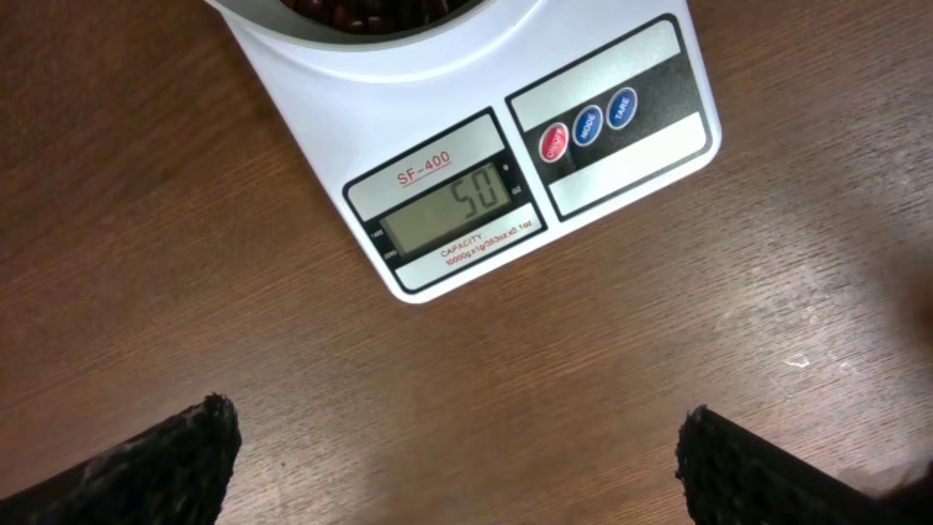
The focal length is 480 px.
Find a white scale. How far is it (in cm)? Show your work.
Location: (487, 129)
Endpoints: (303, 151), (716, 151)
Apparent span = 716 - 303 = 413 px
True span ~ 16.6 cm
Distance from the camera = focal length * true span / apparent span = 480 * 16.6 / 413 = 19.3 cm
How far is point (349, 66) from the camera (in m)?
0.167
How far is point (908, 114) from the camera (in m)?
0.200
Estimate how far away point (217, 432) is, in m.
0.094
